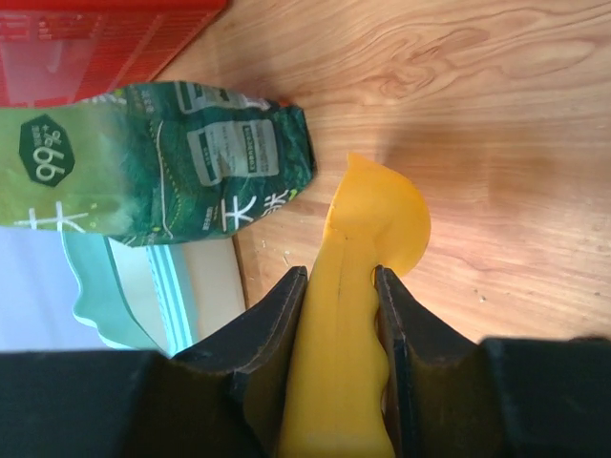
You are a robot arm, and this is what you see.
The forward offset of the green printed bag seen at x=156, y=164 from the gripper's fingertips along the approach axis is 13.6 centimetres.
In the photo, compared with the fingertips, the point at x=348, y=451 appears lower.
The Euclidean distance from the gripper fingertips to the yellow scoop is 4.1 centimetres.
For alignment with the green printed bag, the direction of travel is left.
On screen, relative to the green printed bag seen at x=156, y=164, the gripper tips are lower.
